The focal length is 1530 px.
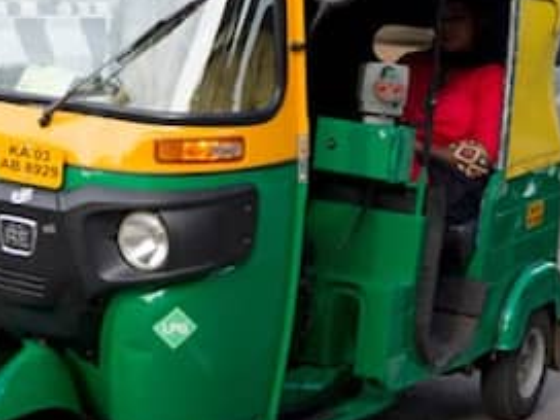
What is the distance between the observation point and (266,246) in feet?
15.2

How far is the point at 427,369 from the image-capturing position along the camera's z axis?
565 centimetres

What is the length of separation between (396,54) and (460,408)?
5.37 feet

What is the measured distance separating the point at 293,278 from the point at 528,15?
5.89 ft

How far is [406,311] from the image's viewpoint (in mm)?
5412

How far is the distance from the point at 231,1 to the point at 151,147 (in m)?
0.52

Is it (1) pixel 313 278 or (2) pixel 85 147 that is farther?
(1) pixel 313 278

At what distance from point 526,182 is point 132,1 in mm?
2144

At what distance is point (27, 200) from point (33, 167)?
0.10 meters

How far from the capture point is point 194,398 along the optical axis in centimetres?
455

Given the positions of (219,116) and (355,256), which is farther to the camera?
(355,256)

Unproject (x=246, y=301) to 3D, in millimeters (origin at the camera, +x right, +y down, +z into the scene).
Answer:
(-101, 274, 4600)

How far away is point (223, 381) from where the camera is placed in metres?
4.60

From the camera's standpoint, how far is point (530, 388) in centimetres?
636

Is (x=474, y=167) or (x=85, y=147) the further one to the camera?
(x=474, y=167)

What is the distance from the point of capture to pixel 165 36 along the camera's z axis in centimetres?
454

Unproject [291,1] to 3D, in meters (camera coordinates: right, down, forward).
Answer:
(0.03, -0.63, 4.61)

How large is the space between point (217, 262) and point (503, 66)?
6.28 ft

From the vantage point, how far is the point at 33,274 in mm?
4463

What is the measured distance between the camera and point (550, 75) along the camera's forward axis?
624 centimetres

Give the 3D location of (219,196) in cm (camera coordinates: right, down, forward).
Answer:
(-18, -4, 444)
